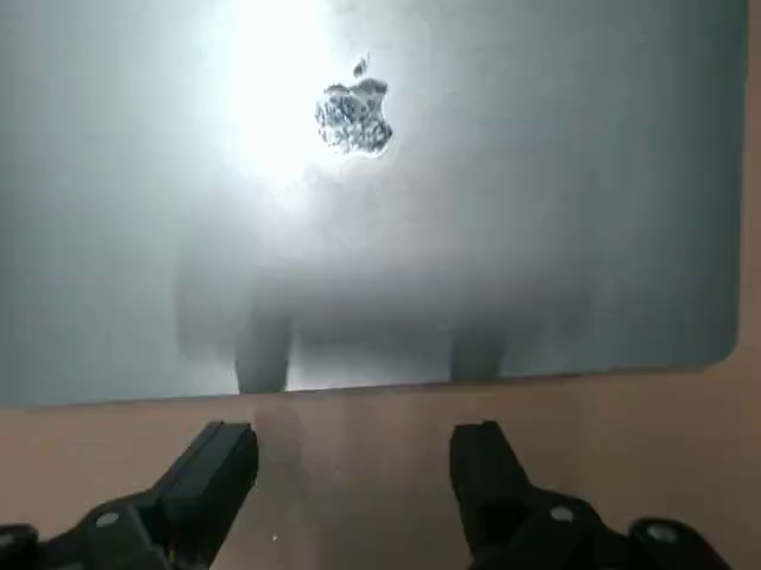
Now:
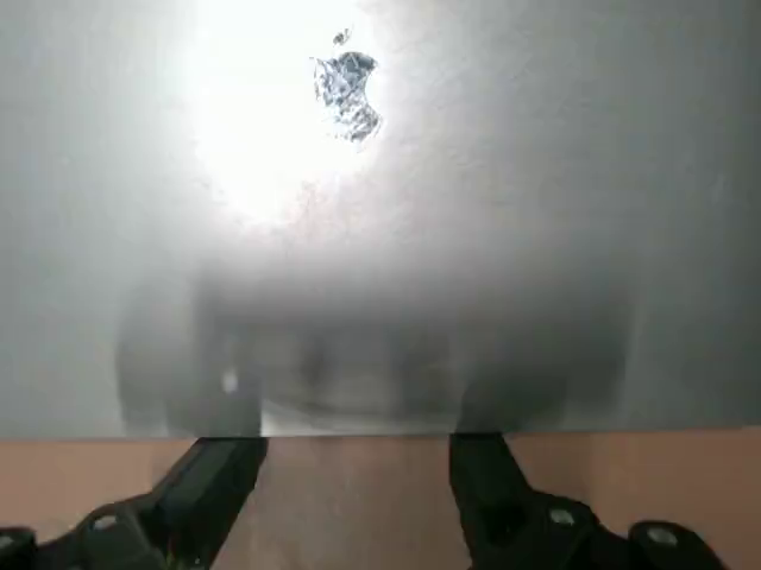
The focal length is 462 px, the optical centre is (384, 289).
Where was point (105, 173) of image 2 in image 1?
out of view
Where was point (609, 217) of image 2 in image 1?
out of view
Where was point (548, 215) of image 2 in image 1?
out of view
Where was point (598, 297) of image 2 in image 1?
out of view
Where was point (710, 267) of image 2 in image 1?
out of view
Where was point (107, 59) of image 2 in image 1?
out of view
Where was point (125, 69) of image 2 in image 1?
out of view
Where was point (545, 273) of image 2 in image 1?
out of view
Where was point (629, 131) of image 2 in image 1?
out of view
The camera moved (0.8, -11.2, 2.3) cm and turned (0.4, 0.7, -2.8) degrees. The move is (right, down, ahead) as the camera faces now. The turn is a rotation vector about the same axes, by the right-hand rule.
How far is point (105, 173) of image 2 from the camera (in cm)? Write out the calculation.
Match in image 1: out of view, so can't triangulate
Depth: about 12.4 cm
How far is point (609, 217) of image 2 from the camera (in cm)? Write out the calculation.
Match in image 1: out of view, so can't triangulate
Depth: about 12.7 cm
